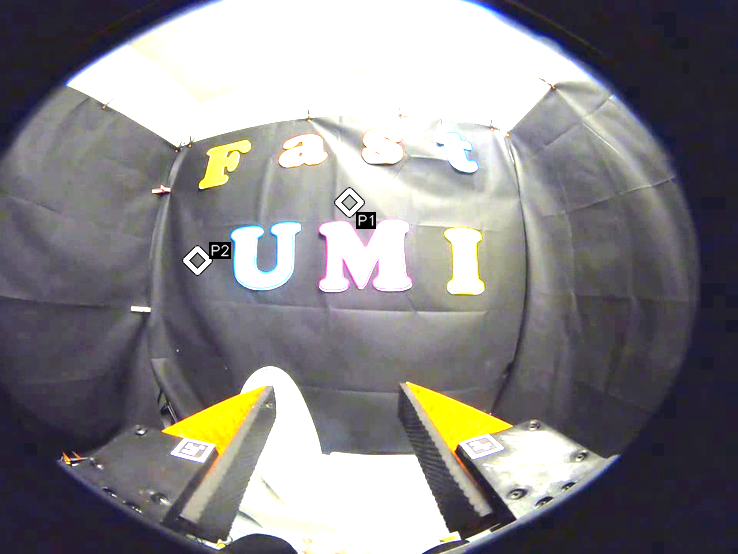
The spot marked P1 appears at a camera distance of 103 cm.
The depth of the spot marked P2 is 95 cm.
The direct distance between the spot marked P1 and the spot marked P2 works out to 75 cm.
